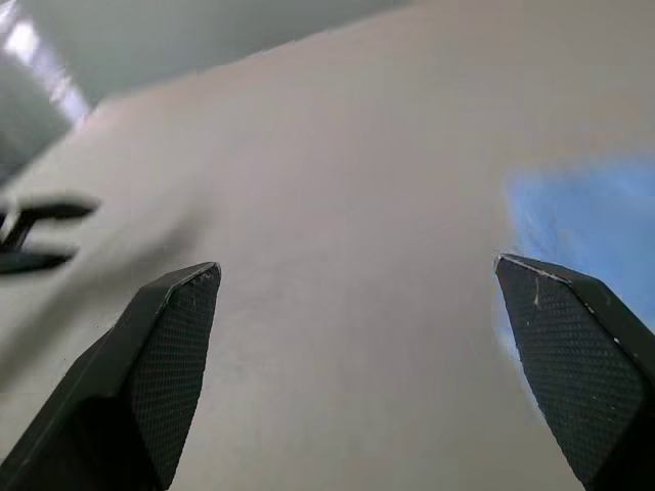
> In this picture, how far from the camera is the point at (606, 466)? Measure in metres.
approximately 0.063 metres
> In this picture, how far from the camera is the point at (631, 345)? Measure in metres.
approximately 0.061 metres
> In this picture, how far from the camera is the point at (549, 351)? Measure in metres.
approximately 0.079 metres
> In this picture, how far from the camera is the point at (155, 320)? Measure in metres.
approximately 0.067 metres
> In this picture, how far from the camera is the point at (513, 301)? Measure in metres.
approximately 0.095 metres
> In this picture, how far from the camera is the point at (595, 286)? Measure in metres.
approximately 0.073 metres
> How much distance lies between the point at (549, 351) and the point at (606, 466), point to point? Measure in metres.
approximately 0.021 metres
